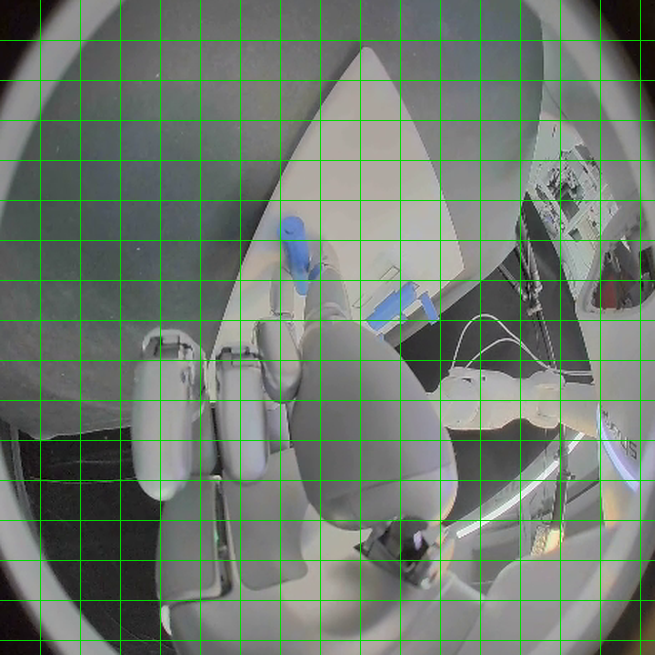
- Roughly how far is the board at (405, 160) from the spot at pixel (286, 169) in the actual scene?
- 7.0 centimetres.
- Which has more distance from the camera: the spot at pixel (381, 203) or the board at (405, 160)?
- The spot at pixel (381, 203).
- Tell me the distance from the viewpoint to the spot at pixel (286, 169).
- 7.6 centimetres.
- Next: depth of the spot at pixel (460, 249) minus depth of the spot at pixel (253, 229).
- 14.1 centimetres.
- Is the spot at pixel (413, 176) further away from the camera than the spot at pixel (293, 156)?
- Yes.
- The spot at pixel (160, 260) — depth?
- 7.5 centimetres.
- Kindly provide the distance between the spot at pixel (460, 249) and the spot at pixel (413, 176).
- 19.3 centimetres.
